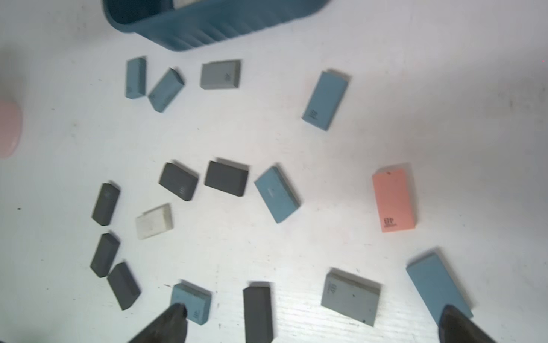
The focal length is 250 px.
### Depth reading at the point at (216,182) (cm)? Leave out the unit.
26.8

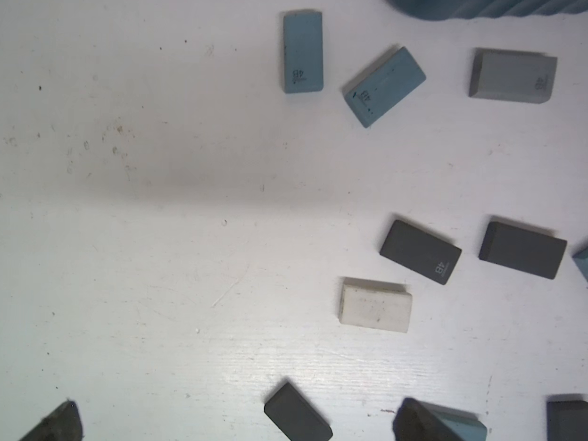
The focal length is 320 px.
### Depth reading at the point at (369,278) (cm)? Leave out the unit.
23.2

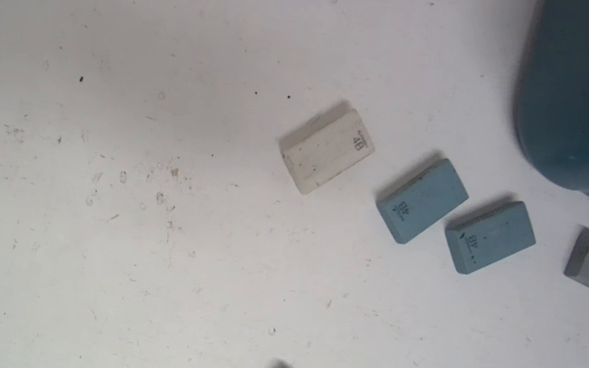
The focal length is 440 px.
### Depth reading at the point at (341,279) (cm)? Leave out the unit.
25.9

